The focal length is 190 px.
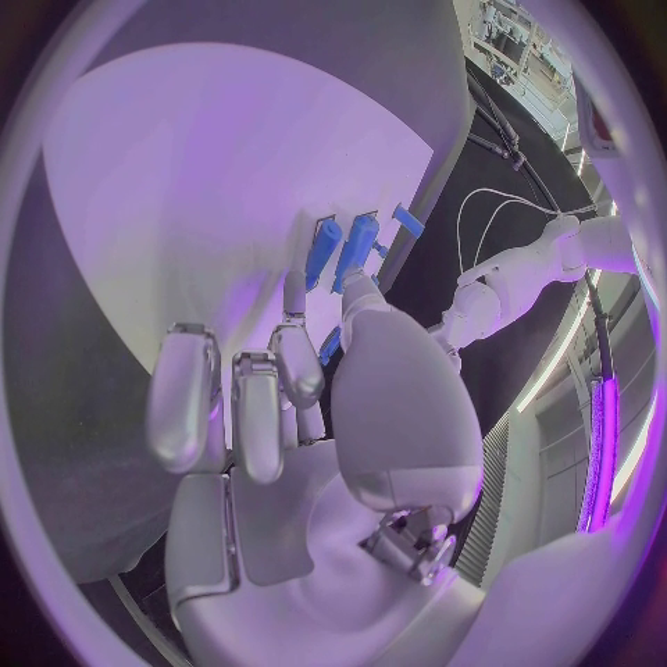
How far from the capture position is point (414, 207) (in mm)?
345

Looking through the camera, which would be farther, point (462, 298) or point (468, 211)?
point (468, 211)

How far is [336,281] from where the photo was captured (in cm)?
16.8

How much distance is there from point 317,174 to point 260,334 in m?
0.108

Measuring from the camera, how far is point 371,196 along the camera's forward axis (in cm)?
15.9

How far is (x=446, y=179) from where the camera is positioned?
484 mm

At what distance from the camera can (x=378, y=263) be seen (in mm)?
326

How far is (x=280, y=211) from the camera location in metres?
0.093

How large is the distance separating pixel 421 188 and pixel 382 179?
0.734 feet

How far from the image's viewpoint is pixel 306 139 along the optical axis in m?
0.075

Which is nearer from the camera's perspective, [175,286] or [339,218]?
[175,286]

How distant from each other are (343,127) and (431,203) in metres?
0.572

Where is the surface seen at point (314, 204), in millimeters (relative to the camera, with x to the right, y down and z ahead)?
(-8, -66, 110)

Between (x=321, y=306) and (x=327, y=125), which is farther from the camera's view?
(x=321, y=306)

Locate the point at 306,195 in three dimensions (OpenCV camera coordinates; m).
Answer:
(-0.012, -0.066, 0.100)

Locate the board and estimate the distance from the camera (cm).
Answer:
(210, 182), 5.5 cm

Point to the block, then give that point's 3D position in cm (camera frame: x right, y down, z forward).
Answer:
[356,249], at (2.3, -5.3, 14.2)

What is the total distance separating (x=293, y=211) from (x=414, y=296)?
32.95 inches

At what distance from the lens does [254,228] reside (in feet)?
0.284
